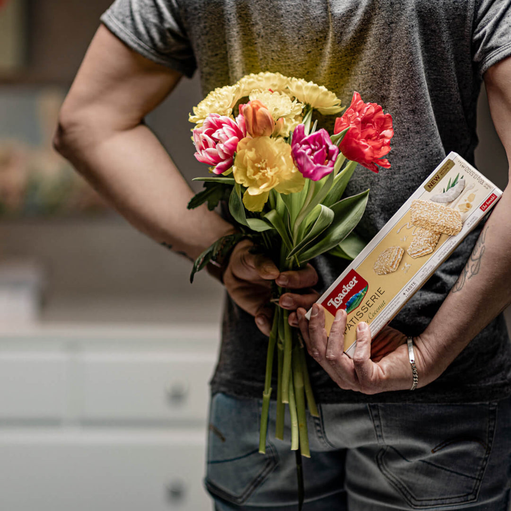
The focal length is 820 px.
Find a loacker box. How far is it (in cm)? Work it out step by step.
Pixel: (409, 247)
Endpoints: (328, 331), (478, 172)
Apparent size = sqrt((478 - 328)^2 + (331 - 172)^2) = 219 px
Actual size ≈ 23.7 cm
Distance from the camera = focal length * actual size / apparent size = 820 * 23.7 / 219 = 88.7 cm
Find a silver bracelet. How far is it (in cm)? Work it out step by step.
Pixel: (413, 363)
Endpoints: (409, 337), (415, 388)
Apparent size = sqrt((415 - 409)^2 + (388 - 337)^2) = 51 px
Actual size ≈ 5.7 cm
Distance from the camera = focal length * actual size / apparent size = 820 * 5.7 / 51 = 91.6 cm
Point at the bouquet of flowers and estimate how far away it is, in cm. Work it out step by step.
Pixel: (286, 198)
Endpoints: (283, 75), (292, 446)
Apparent size = sqrt((292 - 283)^2 + (446 - 75)^2) = 371 px
Actual size ≈ 39.6 cm
Distance from the camera = focal length * actual size / apparent size = 820 * 39.6 / 371 = 87.5 cm
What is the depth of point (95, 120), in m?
1.05
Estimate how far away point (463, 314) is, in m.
0.89
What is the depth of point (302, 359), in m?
0.97
